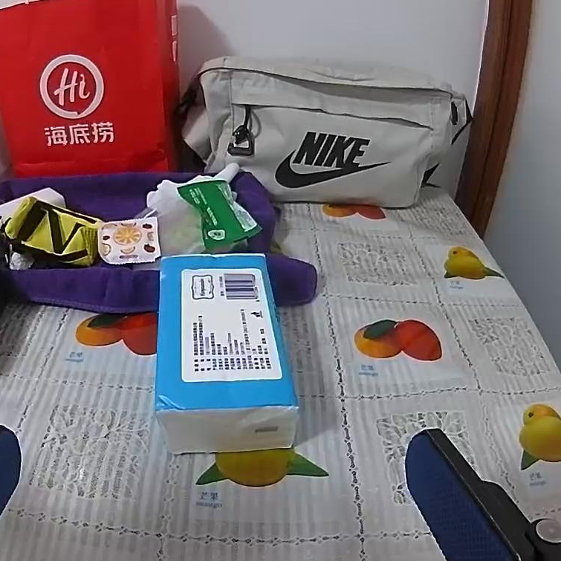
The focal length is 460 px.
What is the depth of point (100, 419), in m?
0.33
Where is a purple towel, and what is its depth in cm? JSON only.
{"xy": [99, 287], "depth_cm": 40.5}
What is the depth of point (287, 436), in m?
0.30
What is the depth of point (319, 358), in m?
0.38
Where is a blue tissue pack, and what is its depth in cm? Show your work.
Pixel: (223, 375)
Edges: (156, 354), (286, 351)
Size in the image = √((286 - 156)² + (354 - 351)²) = 130 px
Actual size ≈ 8.7 cm
Distance = focal length × actual size / size in the image = 460 × 8.7 / 130 = 30.8 cm
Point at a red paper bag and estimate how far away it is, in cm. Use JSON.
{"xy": [86, 73], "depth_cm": 49.5}
